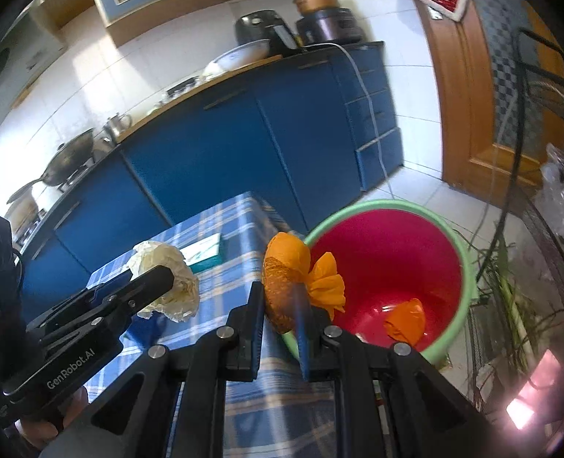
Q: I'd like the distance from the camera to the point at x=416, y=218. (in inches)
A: 10.7
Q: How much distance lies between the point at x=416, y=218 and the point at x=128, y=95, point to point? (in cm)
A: 126.5
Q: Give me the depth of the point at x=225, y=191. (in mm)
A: 765
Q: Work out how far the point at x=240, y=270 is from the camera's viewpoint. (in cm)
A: 29.1
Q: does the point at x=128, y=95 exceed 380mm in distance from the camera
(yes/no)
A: Yes.
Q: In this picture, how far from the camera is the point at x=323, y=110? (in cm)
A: 81.6
